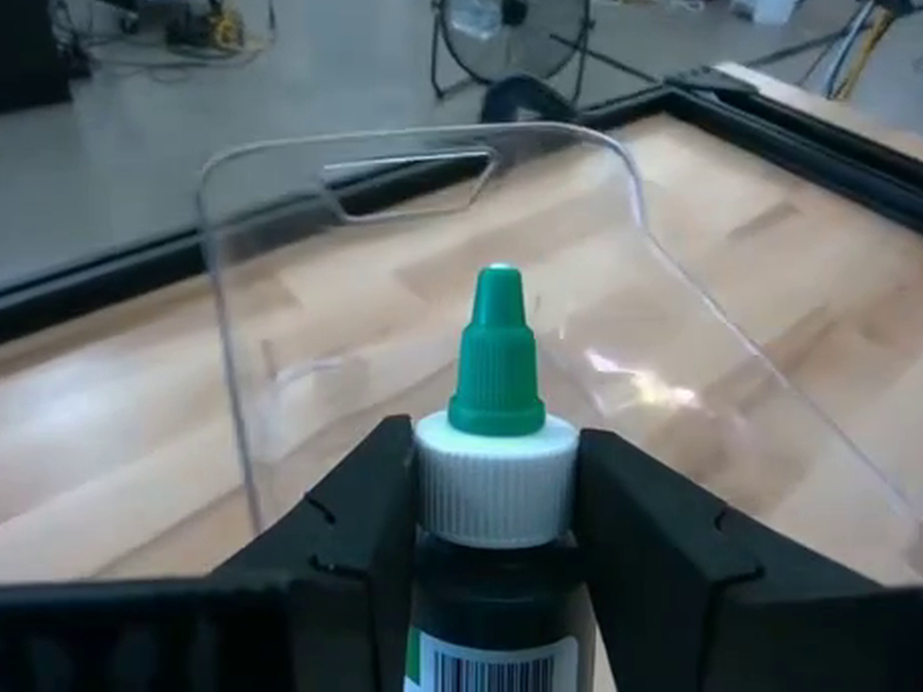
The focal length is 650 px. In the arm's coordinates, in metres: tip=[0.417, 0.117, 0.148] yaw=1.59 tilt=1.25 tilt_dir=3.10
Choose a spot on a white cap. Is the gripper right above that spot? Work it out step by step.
White cap: pixel (494, 480)
Spot straight below the gripper: (503, 450)
Offset right in the image ≈ -0.004 m
Offset up in the image ≈ -0.014 m
Image right, in the arm's axes = (cos(yaw), sin(yaw)) = (cos(1.59), sin(1.59)) = (-0.019, 1.000)
Image up, in the arm's axes = (-sin(yaw), cos(yaw)) = (-1.000, -0.019)
Move = offset right × image right + offset up × image up = -0.004 × (-0.019, 1.000) + (-0.014) × (-1.000, -0.019) = (0.014, -0.004) m
Target = tip + move = (0.417, 0.117) + (0.014, -0.004) = (0.431, 0.113) m
Distance to move = √(0.014² + (-0.004)²) = 0.015 m
Lined up (within 0.02 m)? 0.015 < 0.02, so yes
